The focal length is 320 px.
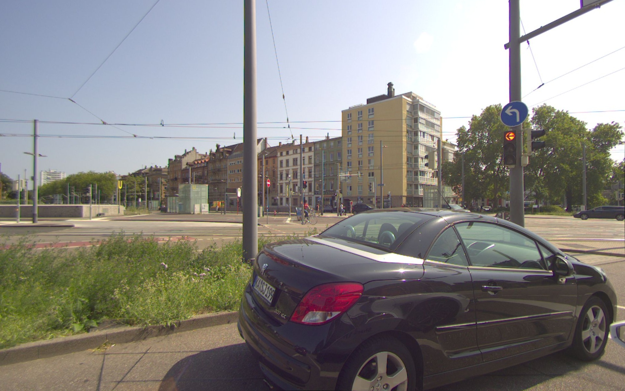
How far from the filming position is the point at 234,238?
7.64m

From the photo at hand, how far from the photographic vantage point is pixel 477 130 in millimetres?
61516

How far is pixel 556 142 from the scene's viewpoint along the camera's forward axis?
56.1 metres

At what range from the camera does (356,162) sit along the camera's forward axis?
72659 millimetres

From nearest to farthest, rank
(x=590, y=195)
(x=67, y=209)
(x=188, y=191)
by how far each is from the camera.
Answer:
(x=67, y=209), (x=188, y=191), (x=590, y=195)

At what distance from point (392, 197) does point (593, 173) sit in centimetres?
3571

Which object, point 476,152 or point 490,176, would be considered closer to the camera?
point 490,176

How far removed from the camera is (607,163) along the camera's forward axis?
203 feet

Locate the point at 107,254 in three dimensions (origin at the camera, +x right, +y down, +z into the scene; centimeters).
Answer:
(-392, 104, 608)

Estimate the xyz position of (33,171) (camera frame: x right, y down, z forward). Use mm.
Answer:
(-20143, -1827, 22948)

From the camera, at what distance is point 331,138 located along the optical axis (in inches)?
3056

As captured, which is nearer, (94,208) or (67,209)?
(67,209)

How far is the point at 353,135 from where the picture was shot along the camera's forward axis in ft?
239

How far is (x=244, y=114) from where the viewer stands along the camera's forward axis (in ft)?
19.6

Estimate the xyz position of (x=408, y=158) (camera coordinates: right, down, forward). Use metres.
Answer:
(19.93, -7.99, 68.50)

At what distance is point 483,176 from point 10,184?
229 feet

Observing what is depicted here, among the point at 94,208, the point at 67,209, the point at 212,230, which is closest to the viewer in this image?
the point at 212,230

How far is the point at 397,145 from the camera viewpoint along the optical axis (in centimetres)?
6531

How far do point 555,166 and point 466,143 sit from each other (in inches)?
611

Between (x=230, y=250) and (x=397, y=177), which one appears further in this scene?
(x=397, y=177)

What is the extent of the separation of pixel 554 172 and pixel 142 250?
72.4 meters

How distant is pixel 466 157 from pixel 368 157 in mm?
19355

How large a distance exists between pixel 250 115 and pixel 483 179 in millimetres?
73771
